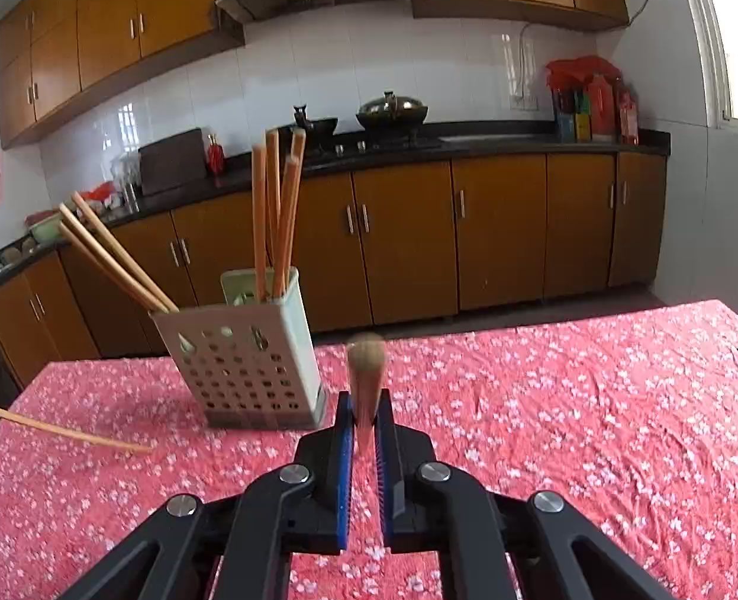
<question>How far from the camera would you say pixel (134, 467) is? (Unit: m)</question>
<answer>0.28</answer>
<question>So how far away from us is pixel (145, 122) in this picture? (Unit: m)</question>
<answer>1.58</answer>
<question>I'd like to know the distance between pixel (625, 172) and pixel (486, 314). (Unit: m)</question>
<answer>0.94</answer>
<question>What distance separates pixel (625, 172) from the camera? (Unit: m)</question>
<answer>1.25</answer>
<question>Report the point-to-point distance between pixel (158, 76) and pixel (445, 247). (Unit: m)</question>
<answer>1.77</answer>
<question>Report the point-to-point distance between pixel (134, 467) and pixel (438, 227). (Unit: m)</question>
<answer>1.28</answer>
<question>How far off is pixel (158, 76) from whoever took this picture? (Unit: m)</question>
<answer>1.47</answer>
<question>Can you see whether pixel (486, 314) or pixel (438, 227) is farther from the camera?</question>
<answer>pixel (486, 314)</answer>
